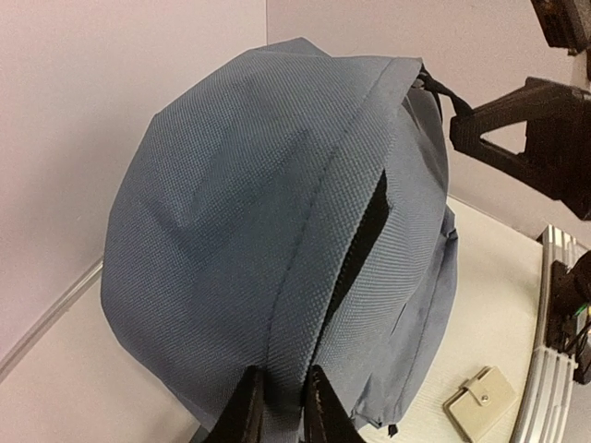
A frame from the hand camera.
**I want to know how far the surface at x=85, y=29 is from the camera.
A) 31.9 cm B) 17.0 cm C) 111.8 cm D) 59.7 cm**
A

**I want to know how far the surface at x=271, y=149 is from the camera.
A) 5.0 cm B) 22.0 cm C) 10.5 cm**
C

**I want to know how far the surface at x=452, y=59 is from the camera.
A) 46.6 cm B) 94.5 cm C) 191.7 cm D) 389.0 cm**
A

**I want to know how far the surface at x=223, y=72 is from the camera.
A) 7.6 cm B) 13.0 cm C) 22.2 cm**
B

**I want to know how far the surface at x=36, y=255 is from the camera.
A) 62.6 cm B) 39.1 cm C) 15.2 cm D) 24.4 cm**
B

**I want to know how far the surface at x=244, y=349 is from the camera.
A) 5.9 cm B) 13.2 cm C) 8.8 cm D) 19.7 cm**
C

